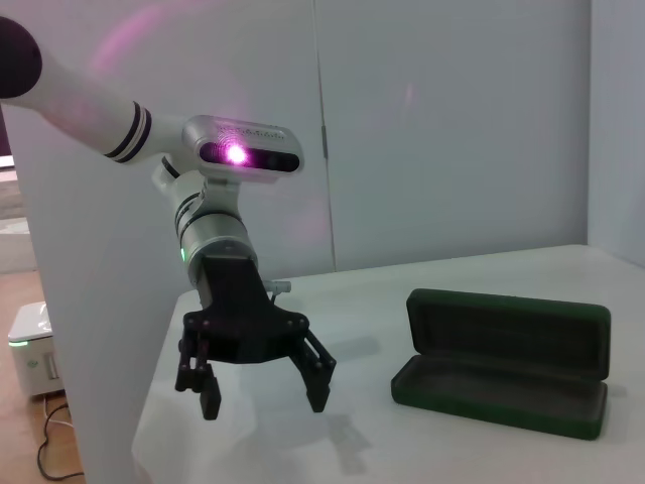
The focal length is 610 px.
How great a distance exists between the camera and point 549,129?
0.86 meters

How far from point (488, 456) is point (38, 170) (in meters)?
0.58

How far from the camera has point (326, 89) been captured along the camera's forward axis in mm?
783

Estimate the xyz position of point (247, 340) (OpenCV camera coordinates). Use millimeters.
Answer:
(-53, 63, 399)

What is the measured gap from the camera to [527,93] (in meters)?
0.84

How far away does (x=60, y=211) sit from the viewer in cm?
73.8

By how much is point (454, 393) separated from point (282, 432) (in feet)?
0.46

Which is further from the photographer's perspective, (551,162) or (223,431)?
(551,162)

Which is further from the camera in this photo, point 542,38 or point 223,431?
point 542,38

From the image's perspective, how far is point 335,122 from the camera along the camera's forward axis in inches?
31.28

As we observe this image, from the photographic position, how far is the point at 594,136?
2.834ft

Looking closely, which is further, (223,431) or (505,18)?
(505,18)

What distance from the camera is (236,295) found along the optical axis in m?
0.42

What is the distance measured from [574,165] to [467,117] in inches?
7.25

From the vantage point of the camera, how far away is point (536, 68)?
834mm

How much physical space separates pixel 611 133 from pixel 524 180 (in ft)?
0.41

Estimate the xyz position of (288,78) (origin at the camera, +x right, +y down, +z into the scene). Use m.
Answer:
(-0.051, -0.208, 0.767)

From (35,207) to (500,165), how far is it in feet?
1.99

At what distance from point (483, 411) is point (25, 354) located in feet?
4.59

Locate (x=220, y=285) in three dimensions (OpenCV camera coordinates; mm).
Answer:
(-75, 29, 422)

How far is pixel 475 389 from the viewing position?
49.1 cm
